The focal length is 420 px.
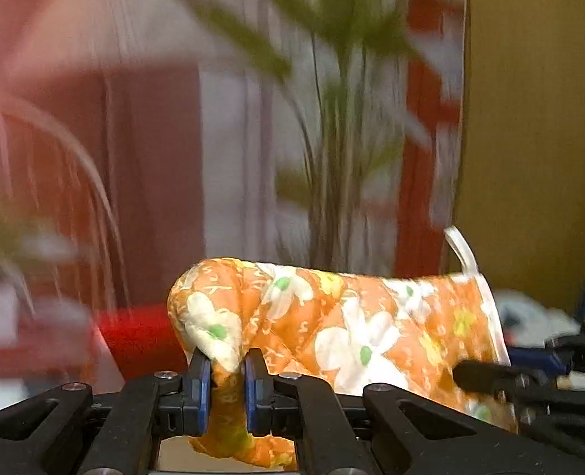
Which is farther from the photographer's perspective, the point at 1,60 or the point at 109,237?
the point at 109,237

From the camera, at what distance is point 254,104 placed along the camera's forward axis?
0.468m

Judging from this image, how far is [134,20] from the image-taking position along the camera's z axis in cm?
38.1

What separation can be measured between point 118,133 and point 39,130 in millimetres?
93

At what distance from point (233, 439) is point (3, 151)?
1.398ft

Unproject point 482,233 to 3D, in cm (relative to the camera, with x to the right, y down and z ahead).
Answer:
(31.1, -0.8, 62.4)

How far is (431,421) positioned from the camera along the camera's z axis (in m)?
0.082

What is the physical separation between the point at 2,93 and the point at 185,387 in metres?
0.431

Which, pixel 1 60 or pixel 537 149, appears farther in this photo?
pixel 537 149

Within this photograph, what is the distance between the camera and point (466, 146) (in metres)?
0.590

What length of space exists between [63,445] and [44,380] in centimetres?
40.1

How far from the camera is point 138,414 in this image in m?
0.076

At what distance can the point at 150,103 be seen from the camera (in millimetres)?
425

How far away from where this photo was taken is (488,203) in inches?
23.86

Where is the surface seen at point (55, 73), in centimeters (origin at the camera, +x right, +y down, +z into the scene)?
(-24.9, -18.3, 37.1)

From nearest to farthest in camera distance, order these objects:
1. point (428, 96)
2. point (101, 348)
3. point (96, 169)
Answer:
point (101, 348)
point (96, 169)
point (428, 96)

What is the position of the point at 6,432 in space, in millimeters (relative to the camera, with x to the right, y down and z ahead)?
(-56, 39, 61)

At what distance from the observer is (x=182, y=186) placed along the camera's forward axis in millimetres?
475

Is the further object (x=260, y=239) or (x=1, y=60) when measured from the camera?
(x=260, y=239)

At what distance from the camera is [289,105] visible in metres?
0.482

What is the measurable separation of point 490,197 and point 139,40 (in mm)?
541

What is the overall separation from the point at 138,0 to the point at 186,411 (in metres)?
0.436

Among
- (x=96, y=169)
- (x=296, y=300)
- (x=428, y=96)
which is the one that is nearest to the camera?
(x=296, y=300)
